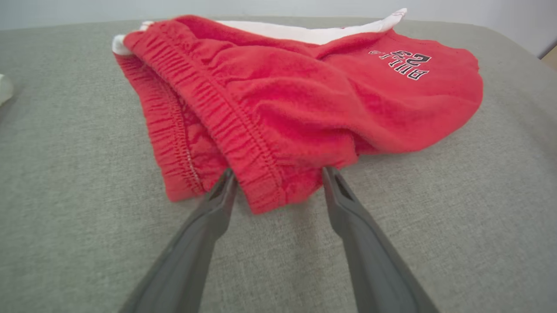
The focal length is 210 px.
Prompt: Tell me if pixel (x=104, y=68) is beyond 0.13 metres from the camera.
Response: yes

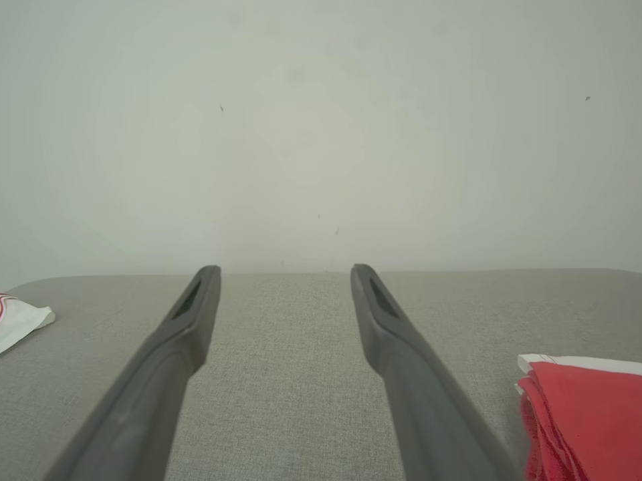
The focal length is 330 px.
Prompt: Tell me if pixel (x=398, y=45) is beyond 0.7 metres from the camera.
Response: no

